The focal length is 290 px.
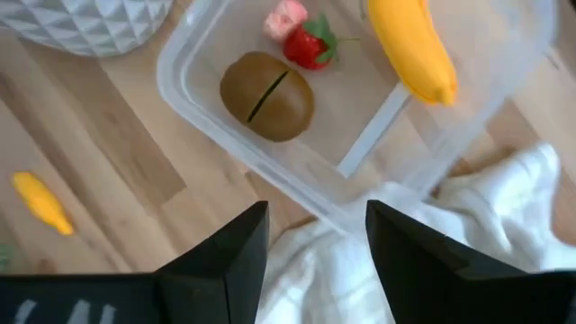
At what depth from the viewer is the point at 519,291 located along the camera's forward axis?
42mm

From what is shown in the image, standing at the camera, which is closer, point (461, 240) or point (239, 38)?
point (461, 240)

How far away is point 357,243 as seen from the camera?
0.686ft

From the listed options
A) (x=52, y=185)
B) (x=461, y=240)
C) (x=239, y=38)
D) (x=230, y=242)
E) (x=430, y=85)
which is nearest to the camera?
(x=230, y=242)

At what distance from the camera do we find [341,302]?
20.6cm

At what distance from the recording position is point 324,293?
0.21m

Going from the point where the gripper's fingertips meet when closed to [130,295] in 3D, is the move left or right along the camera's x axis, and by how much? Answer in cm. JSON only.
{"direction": "left", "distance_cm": 3.1}

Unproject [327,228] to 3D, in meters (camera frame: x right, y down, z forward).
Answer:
(0.025, 0.049, 0.219)

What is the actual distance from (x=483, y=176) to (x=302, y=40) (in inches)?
6.27

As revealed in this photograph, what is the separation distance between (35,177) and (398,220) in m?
0.30

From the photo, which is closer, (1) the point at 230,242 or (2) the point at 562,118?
(1) the point at 230,242

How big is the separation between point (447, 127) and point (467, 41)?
0.07 metres

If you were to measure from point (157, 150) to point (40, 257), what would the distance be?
0.15 meters

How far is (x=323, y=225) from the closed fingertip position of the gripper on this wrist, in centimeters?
11.8

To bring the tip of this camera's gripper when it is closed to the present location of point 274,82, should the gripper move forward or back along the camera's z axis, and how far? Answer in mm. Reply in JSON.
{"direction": "forward", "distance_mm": 77}

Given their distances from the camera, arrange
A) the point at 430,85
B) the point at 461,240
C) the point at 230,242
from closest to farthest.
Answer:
the point at 230,242 < the point at 430,85 < the point at 461,240

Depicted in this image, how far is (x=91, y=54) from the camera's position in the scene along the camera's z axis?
0.22 meters

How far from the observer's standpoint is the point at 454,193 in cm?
21.1

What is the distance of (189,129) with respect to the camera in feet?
0.78

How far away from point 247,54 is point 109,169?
0.511ft

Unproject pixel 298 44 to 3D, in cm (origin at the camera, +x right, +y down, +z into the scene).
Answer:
(0.3, -8.0, 19.7)

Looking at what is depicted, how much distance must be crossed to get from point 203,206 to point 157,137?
69 mm

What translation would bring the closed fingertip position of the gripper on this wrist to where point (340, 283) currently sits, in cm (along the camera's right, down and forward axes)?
(2.3, 6.8, 9.8)

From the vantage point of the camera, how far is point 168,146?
0.24 meters

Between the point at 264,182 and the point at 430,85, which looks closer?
the point at 430,85

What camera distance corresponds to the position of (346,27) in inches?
8.73

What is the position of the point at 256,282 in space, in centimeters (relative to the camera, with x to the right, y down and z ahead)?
(-1.1, 3.5, 8.4)
